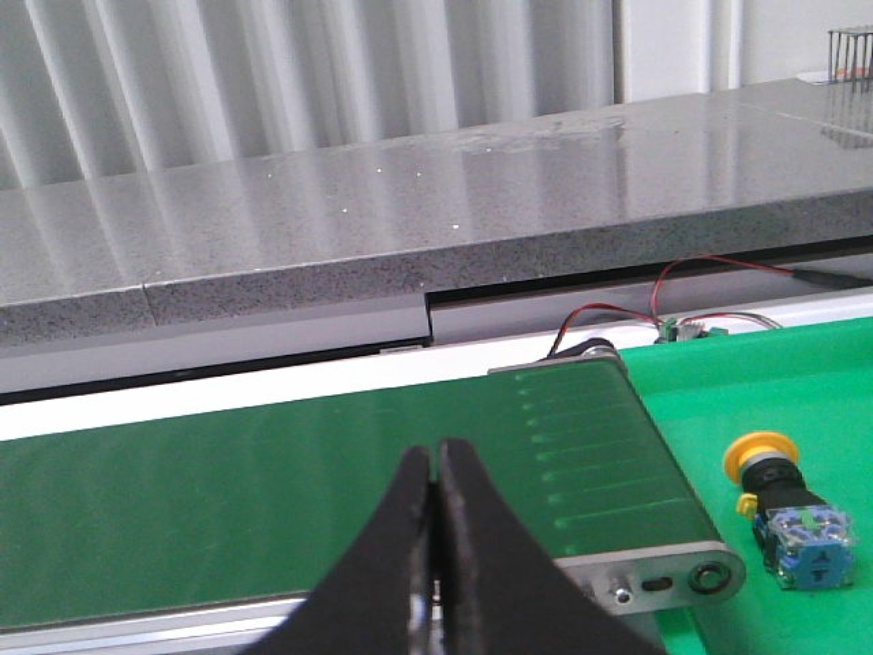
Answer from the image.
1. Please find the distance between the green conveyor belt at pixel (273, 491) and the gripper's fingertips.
23.0 cm
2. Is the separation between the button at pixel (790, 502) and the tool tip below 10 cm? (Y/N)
N
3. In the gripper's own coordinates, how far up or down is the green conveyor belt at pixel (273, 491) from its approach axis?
down 12.4 cm
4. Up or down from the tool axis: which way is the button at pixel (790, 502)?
down
